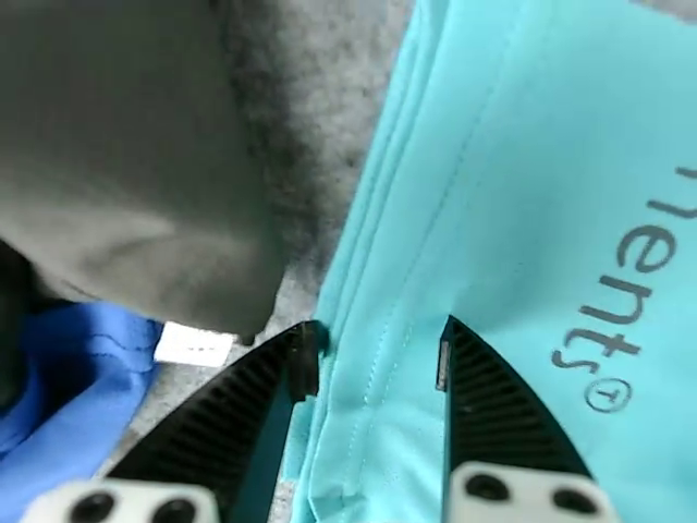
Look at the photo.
(1) what's the real distance the spot at pixel 676,142 to the spot at pixel 608,78
[cm]
Solution: about 1.9 cm
(2) need distance the spot at pixel 672,104 to the spot at pixel 538,98
[cm]
Solution: about 2.5 cm
(3) I'd like the distance from the camera to the spot at pixel 286,88. [cm]
Solution: about 10.0 cm
(4) What's the length of the vector from the spot at pixel 286,88 to the spot at pixel 384,371 in cm?
Solution: about 7.0 cm
